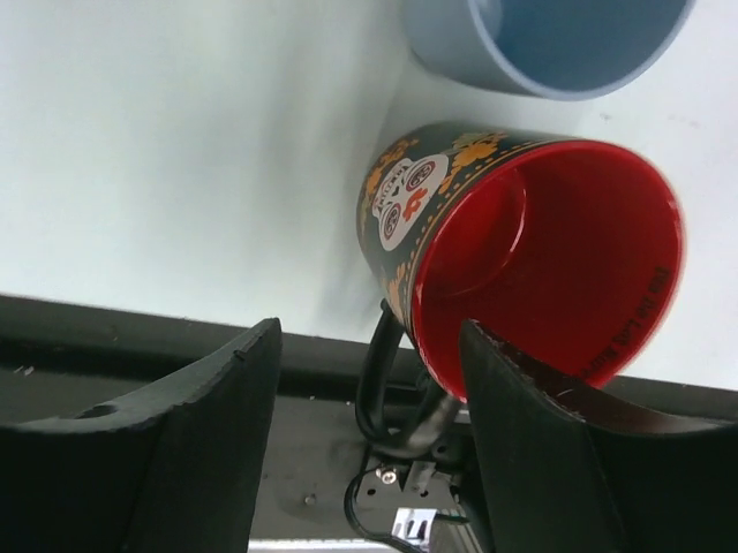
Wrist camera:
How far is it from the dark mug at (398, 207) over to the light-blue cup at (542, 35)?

10.4 centimetres

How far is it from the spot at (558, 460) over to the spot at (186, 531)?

6.5 centimetres

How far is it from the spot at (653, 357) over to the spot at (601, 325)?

17.8 centimetres

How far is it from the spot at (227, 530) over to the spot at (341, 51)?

20.3 centimetres

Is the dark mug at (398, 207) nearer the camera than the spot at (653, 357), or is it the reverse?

The dark mug at (398, 207)

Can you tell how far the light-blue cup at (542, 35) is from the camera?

19.6 centimetres

